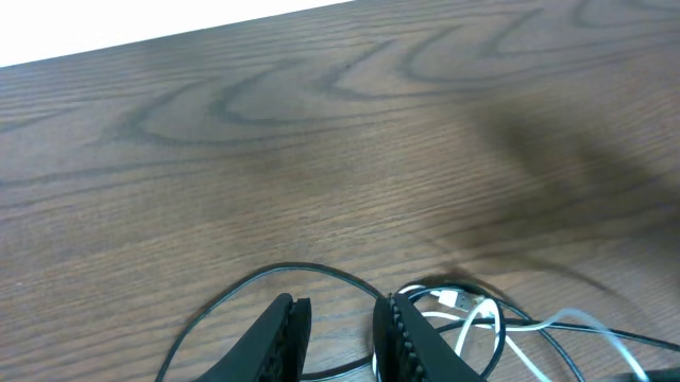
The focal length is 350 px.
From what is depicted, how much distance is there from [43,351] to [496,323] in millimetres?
373

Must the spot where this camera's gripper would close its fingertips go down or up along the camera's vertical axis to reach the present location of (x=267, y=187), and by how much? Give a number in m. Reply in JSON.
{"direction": "up", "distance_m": 0.038}

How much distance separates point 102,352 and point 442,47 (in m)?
0.441

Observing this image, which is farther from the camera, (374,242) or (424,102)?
(424,102)

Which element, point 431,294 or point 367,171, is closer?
point 431,294

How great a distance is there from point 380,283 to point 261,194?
136 millimetres

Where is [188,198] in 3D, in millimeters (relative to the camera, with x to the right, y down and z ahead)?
(-141, 7, 315)

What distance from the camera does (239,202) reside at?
31.9 cm

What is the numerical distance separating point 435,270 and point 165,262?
0.240m

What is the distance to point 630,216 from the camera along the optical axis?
1.158ft

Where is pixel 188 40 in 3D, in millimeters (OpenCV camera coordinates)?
(-164, -160, 364)

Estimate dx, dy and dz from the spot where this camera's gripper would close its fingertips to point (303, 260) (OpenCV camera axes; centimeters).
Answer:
(-3.4, 2.8, 21.4)

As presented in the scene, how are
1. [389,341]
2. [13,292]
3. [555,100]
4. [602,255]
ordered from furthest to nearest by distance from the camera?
[555,100] → [602,255] → [13,292] → [389,341]

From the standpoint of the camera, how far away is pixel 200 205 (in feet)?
1.032

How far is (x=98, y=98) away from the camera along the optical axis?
335 millimetres

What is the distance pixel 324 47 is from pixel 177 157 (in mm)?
193

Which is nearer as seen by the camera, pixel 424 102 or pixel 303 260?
pixel 303 260

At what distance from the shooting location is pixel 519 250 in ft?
1.086

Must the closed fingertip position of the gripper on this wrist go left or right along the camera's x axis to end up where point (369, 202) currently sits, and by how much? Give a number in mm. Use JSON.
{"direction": "right", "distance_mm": 26}

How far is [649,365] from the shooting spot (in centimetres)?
31.1

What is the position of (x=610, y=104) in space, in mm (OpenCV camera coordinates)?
(308, -100, 393)

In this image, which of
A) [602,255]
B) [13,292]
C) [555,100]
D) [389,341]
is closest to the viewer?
[389,341]

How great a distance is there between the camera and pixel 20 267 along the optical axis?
0.285 meters

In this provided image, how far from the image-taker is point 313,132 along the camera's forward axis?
1.138 feet

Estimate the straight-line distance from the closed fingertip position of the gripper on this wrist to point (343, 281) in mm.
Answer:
217

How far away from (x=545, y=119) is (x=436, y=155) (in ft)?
0.452

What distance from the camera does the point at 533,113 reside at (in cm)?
37.9
